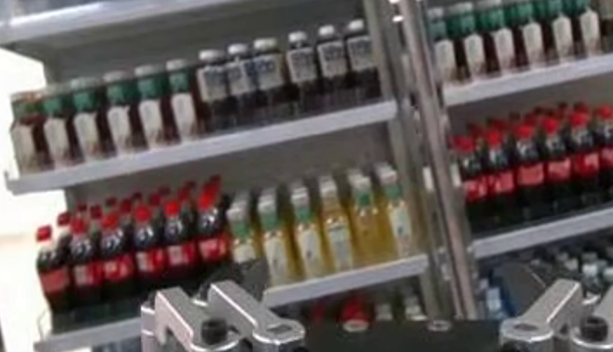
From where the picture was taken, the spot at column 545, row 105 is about 161 cm away.
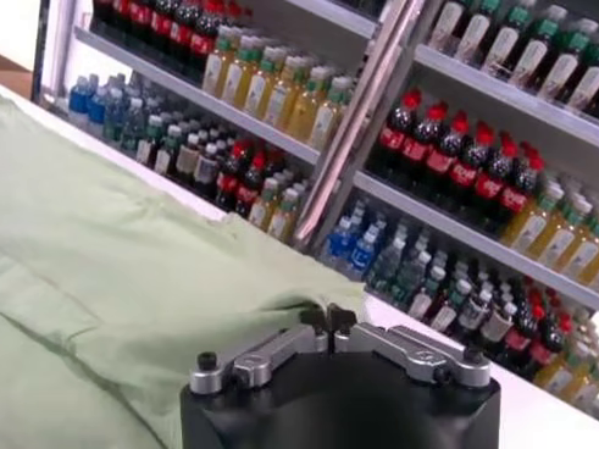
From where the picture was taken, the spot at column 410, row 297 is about 117 cm away.
